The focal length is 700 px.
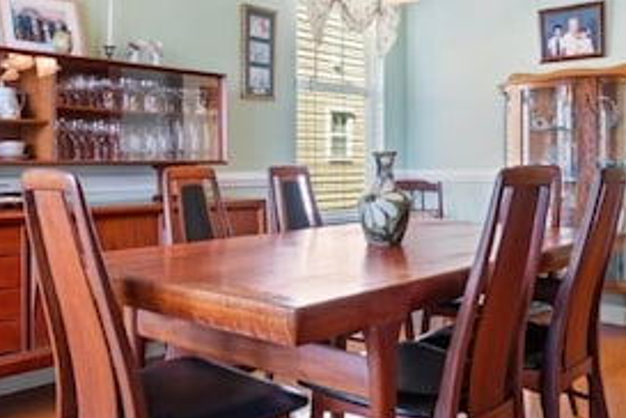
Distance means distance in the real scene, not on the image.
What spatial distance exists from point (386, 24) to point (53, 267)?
1785 millimetres

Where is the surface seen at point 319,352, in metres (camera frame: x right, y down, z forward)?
(0.02, 0.33, 1.66)

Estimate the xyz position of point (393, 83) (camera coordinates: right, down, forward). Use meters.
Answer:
(0.61, -0.97, 5.33)

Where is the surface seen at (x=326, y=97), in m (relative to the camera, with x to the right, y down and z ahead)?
(0.09, -0.78, 4.80)

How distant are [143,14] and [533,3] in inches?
102

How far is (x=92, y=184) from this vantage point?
3.52 metres

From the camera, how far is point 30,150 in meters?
3.17

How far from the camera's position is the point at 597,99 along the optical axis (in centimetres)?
418

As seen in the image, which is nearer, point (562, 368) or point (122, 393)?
point (122, 393)

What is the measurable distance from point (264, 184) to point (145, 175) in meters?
0.89

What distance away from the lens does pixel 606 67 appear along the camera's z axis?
4.27m

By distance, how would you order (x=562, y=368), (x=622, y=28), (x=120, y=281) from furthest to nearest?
(x=622, y=28) → (x=562, y=368) → (x=120, y=281)

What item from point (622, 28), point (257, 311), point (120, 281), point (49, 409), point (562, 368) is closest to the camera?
point (257, 311)

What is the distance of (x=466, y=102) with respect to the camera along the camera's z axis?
5095 millimetres

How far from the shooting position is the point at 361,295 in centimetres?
147

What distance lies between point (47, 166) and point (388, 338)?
2210 millimetres

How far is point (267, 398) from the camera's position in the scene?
1731 millimetres

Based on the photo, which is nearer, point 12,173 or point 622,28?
point 12,173

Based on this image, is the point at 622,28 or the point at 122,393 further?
the point at 622,28

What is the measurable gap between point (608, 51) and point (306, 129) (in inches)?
77.9

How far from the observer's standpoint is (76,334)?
1.61 meters

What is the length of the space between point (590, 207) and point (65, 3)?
103 inches

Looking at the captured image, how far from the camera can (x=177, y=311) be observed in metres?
1.57
